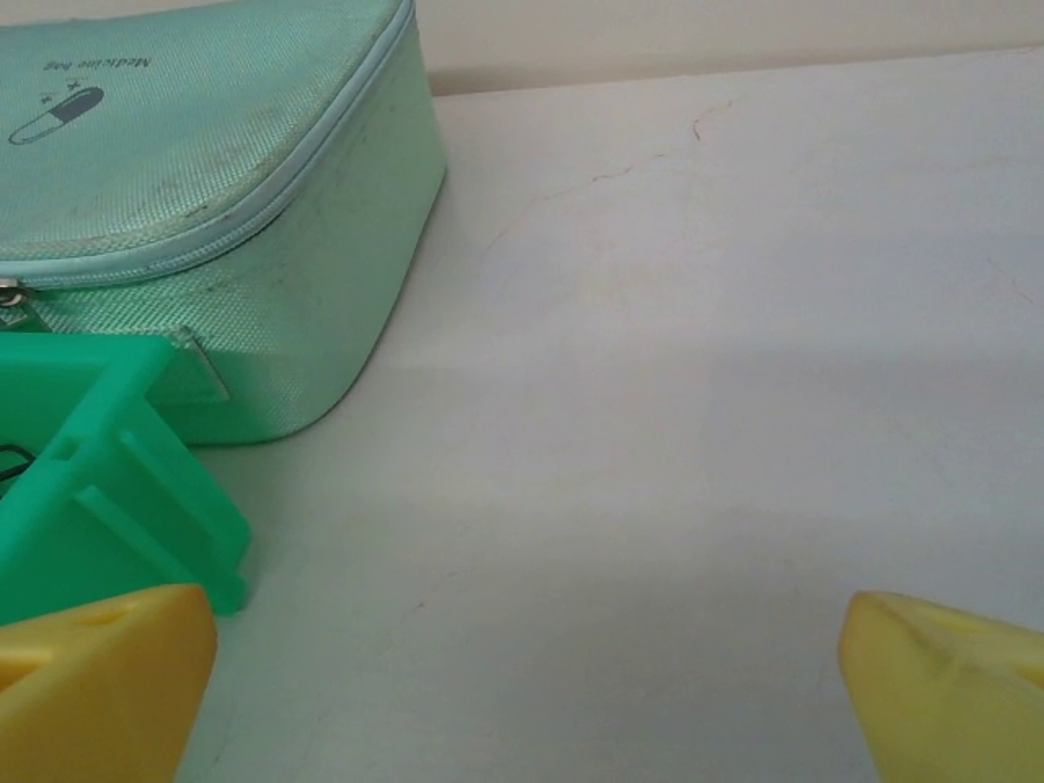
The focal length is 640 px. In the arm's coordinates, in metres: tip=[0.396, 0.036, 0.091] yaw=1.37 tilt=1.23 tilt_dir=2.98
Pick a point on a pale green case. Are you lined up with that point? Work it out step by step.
Pale green case: at (222, 170)
Where the gripper would land if lowered vertically: (566, 763)
Offset right in the picture ≈ -0.087 m
Offset up in the picture ≈ 0.132 m
Picture right, in the arm's axes = (cos(yaw), sin(yaw)) = (cos(1.37), sin(1.37)) = (0.199, 0.980)
Picture up, in the arm's axes = (-sin(yaw), cos(yaw)) = (-0.980, 0.199)
Move = offset right · picture right + offset up · picture up = -0.087 · (0.199, 0.980) + 0.132 · (-0.980, 0.199) = (-0.147, -0.059) m
New position = tip + move = (0.396, 0.036) + (-0.147, -0.059) = (0.249, -0.023) m
Distance to move = √((-0.147)² + (-0.059)²) = 0.158 m
Lined up (within 0.02 m)? 0.158 ≥ 0.02, so no
